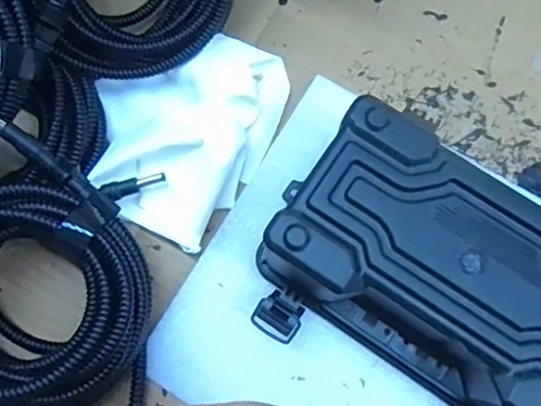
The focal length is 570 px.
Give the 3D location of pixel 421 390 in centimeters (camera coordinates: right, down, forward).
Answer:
(8.0, 10.0, 30.4)

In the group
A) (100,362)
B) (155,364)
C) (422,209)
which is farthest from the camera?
(155,364)

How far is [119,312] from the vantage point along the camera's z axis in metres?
0.278

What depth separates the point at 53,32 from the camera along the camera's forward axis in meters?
0.302

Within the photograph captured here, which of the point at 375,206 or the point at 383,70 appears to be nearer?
the point at 375,206

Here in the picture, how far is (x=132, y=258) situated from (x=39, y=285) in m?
0.076

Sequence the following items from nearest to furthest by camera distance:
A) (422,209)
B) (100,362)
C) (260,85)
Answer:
(422,209)
(100,362)
(260,85)

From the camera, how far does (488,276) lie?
23.8 centimetres

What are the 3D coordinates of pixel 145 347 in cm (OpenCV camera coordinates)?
(-6.8, 7.8, 31.0)

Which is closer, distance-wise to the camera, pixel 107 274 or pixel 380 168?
pixel 380 168

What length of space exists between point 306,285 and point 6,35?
19.9 centimetres

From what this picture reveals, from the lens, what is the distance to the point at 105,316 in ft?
0.919

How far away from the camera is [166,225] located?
326 millimetres

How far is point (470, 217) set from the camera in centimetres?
24.3

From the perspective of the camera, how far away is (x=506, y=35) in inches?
14.26

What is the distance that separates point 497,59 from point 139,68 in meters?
0.224

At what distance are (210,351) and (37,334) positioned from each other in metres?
0.099

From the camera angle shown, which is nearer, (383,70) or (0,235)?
(0,235)

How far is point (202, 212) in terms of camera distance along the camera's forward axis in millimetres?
319

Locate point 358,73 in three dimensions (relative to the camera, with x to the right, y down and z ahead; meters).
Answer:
(0.055, -0.082, 0.357)

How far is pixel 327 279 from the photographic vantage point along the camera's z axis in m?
0.240

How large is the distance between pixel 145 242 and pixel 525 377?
0.699 ft

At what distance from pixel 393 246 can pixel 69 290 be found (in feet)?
0.611
